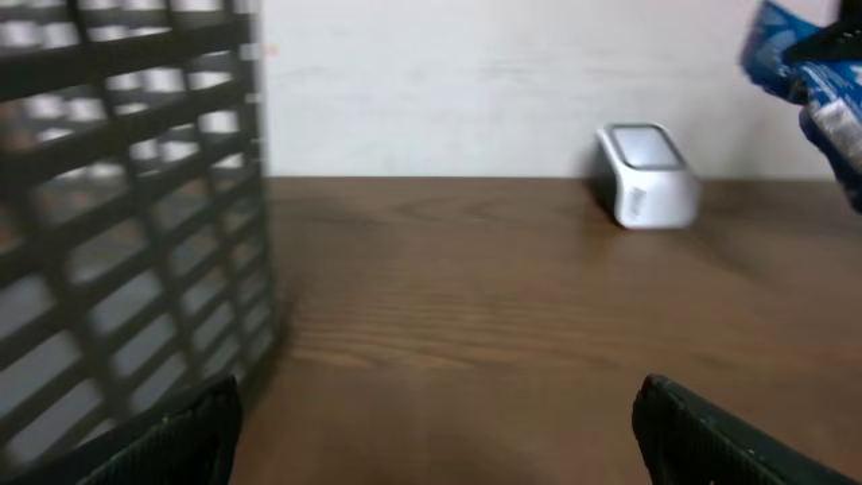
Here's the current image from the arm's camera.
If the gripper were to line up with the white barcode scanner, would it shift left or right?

Right

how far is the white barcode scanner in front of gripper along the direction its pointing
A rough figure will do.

~38cm

